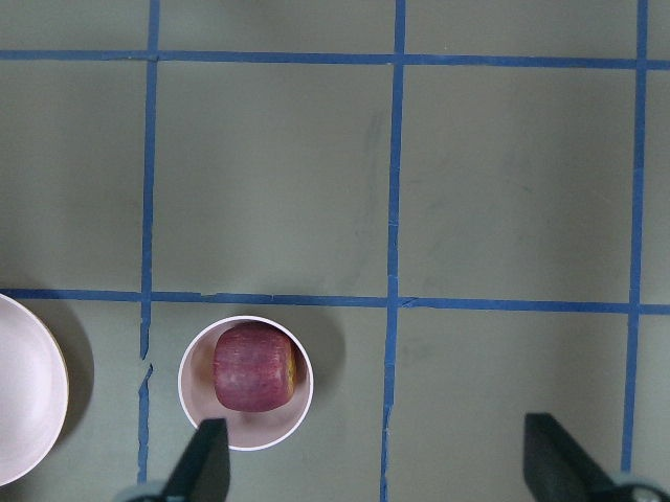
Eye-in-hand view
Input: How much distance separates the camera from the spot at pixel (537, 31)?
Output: Looks like 18 in.
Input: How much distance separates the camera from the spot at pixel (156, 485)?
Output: Looks like 19 in.
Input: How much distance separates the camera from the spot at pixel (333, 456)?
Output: Looks like 19 in.
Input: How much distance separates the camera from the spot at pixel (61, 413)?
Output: Looks like 18 in.
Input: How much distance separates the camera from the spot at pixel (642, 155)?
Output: Looks like 18 in.
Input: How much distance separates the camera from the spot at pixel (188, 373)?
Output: Looks like 17 in.
